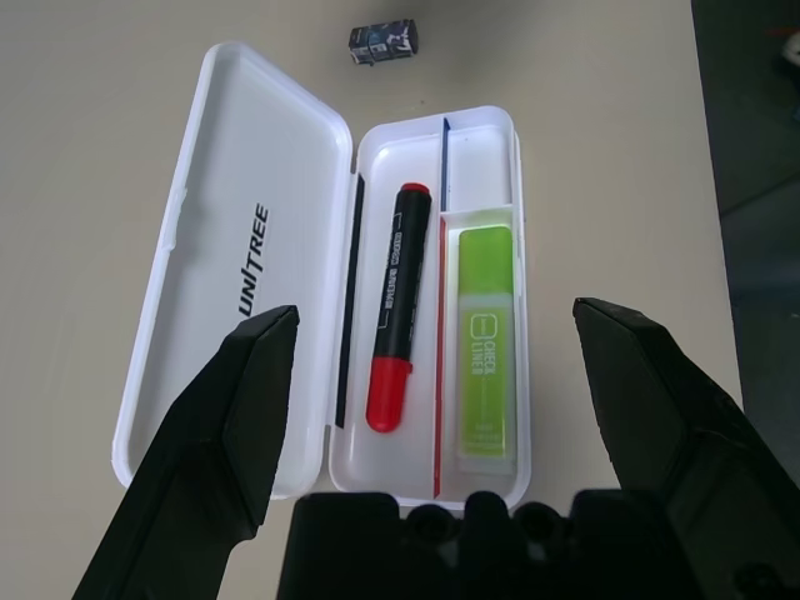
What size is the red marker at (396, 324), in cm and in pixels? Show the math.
Real size ≈ 12.5 cm
Opposite edges: (384, 431), (412, 184)
Size in the image = √((412 − 384)² + (431 − 184)²) = 249 px
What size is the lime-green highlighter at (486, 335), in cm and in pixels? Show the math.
Real size ≈ 11.8 cm
Opposite edges: (486, 228), (486, 473)
Size in the image = 473 − 228 = 245 px
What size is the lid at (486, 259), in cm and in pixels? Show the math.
Real size ≈ 2.6 cm
Opposite edges: (459, 259), (511, 259)
Size in the image = 511 − 459 = 52 px
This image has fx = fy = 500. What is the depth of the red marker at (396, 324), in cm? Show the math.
Depth = focal length × real size / size in the image = 500 × 12.5 / 249 = 25.1 cm
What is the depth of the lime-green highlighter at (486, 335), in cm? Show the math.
Depth = focal length × real size / size in the image = 500 × 11.8 / 245 = 24.1 cm
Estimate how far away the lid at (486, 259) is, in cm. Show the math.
Depth = focal length × real size / size in the image = 500 × 2.6 / 52 = 25.0 cm
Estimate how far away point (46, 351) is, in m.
0.317
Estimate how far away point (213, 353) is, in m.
0.194
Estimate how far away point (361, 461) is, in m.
0.234
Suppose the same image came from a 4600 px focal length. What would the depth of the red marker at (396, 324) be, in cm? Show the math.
Depth = focal length × real size / size in the image = 4600 × 12.5 / 249 = 230.9 cm
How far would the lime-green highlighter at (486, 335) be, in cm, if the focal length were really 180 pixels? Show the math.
Depth = focal length × real size / size in the image = 180 × 11.8 / 245 = 8.7 cm
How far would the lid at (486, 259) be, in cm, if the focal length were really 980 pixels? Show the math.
Depth = focal length × real size / size in the image = 980 × 2.6 / 52 = 49.0 cm
